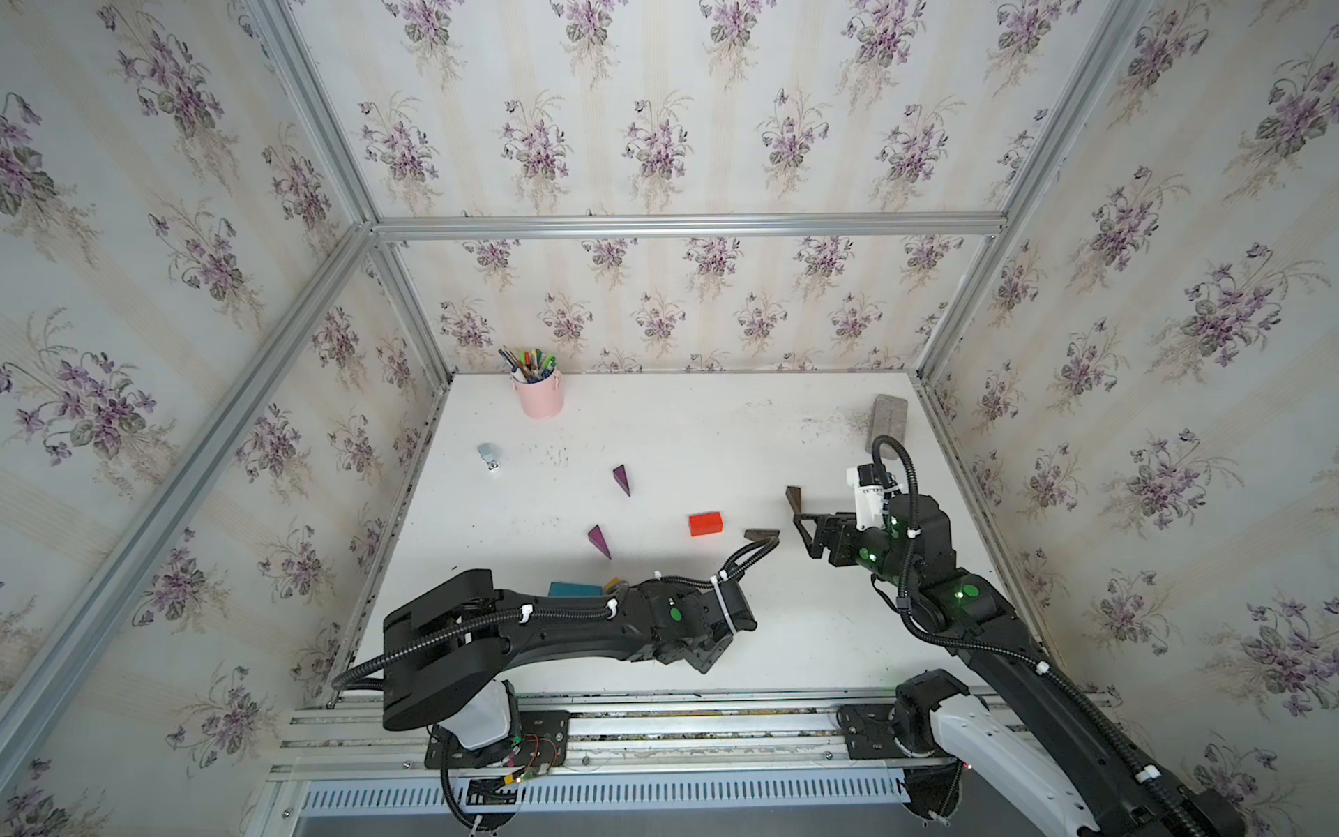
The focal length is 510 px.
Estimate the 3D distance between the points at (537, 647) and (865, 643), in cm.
59.6
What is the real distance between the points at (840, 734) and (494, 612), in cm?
58.9
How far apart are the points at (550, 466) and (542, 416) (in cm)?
14.4
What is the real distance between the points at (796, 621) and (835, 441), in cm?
40.5
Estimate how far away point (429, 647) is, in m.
0.397
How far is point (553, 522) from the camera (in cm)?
97.0
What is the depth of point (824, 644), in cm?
83.7
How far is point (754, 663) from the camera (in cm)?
81.3
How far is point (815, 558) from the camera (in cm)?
72.2
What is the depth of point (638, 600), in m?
0.560
